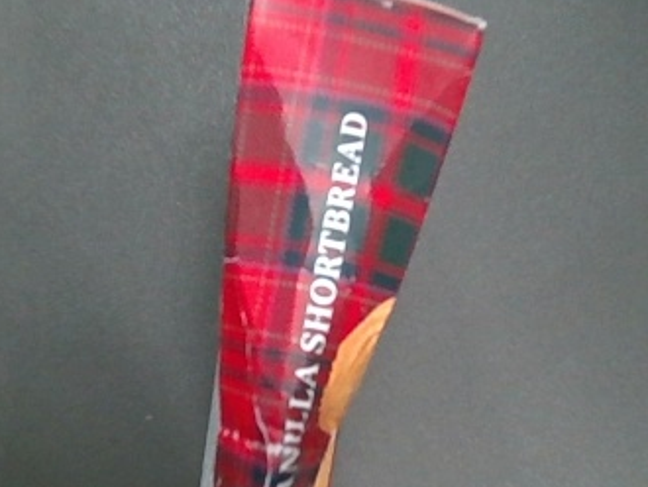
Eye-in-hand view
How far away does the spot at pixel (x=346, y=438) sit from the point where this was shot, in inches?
9.2 inches
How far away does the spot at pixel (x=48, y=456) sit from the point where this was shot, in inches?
8.7 inches
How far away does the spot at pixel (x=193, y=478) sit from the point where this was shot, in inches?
9.0 inches
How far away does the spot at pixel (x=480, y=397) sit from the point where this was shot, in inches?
9.5 inches
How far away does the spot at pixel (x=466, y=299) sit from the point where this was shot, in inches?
9.5 inches
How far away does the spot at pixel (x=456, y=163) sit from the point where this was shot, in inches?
9.5 inches
